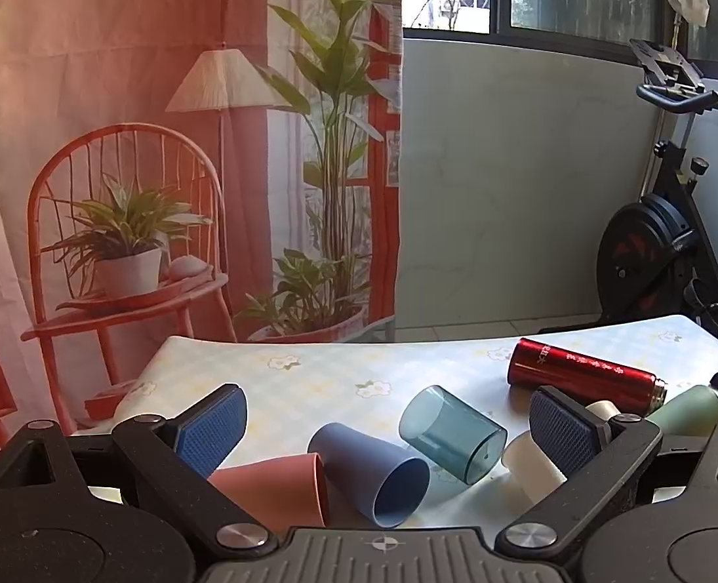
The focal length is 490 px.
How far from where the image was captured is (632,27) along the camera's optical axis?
1398 mm

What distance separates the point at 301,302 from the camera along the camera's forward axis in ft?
3.56

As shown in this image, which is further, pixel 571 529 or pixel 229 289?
pixel 229 289

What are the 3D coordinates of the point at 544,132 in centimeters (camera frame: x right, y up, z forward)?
(56.8, 48.9, 140.6)

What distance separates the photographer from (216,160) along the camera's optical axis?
0.85 m

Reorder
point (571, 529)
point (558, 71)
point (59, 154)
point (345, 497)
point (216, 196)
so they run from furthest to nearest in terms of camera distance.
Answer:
point (558, 71)
point (216, 196)
point (59, 154)
point (345, 497)
point (571, 529)

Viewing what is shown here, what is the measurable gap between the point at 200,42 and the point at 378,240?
0.61 metres

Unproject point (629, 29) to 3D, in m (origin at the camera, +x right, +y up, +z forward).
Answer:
(0.952, 0.936, 1.401)

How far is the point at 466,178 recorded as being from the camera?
144.8cm

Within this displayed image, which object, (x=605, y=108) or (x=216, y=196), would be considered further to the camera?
(x=605, y=108)

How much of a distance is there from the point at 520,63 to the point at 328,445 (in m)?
1.32

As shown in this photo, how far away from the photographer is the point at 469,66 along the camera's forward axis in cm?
130.3

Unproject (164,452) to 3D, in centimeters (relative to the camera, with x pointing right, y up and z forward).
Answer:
(-3.7, -3.0, 8.5)

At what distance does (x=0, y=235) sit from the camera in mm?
629

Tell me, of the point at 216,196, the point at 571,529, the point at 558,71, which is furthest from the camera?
the point at 558,71

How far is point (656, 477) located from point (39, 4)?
862 mm

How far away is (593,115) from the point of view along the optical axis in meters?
1.38

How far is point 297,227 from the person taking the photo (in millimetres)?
1014

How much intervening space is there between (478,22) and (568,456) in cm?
154.3

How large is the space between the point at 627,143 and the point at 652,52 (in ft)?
1.31

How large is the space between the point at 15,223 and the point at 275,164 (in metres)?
0.50

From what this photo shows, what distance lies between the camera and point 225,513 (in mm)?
68

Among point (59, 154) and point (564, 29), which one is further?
point (564, 29)
